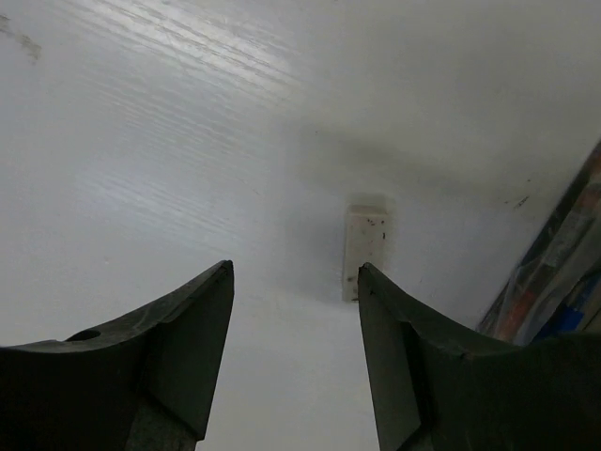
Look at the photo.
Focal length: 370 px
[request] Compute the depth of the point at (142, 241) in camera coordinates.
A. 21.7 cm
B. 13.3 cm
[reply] A
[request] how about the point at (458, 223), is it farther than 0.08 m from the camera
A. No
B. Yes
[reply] B
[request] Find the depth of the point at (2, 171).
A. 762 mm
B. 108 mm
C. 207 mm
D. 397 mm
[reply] C
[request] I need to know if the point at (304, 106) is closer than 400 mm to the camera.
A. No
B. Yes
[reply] B
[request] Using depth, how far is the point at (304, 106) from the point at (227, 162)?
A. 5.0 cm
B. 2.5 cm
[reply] A
